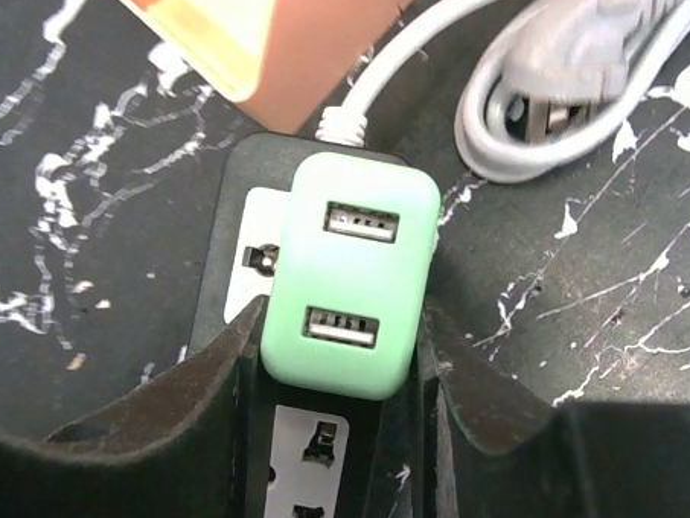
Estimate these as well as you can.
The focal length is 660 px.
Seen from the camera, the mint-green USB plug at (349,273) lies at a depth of 12.2 cm.
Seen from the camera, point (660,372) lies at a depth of 20.2 cm.
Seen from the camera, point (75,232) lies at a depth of 26.3 cm.
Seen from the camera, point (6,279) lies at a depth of 26.9 cm.
